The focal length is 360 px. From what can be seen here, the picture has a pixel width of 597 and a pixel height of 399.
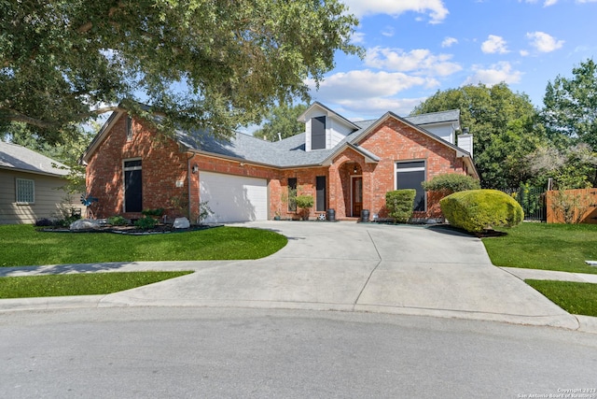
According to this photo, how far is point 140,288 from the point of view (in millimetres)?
6703

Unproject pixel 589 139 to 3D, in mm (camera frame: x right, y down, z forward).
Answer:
(20791, -4272, 26062)

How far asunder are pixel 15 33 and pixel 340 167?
15.6 meters

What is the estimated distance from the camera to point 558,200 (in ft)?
52.9

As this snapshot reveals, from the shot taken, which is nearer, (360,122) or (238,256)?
(238,256)

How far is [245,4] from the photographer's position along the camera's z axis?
884cm

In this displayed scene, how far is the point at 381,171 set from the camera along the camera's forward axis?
19750 millimetres

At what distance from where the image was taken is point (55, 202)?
22109 mm

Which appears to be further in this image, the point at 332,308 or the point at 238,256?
the point at 238,256

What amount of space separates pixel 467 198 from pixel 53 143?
56.3ft

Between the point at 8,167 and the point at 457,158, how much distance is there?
73.0 feet

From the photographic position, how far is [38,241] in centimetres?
1204

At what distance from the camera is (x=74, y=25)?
28.9 ft

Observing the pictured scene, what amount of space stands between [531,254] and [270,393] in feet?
29.5

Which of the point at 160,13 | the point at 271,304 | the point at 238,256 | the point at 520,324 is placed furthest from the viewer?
the point at 238,256

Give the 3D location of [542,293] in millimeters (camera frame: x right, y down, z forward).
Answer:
(4091, 1580, 6109)

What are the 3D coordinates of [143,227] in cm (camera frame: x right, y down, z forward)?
(-651, 117, 1527)

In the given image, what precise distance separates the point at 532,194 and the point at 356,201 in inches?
360

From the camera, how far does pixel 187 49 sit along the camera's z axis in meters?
9.83

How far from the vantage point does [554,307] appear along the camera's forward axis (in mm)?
5469

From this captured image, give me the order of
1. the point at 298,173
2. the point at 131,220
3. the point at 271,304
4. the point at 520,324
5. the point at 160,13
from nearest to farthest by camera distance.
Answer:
the point at 520,324, the point at 271,304, the point at 160,13, the point at 131,220, the point at 298,173

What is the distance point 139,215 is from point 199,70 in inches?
397

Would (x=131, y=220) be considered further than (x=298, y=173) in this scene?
No
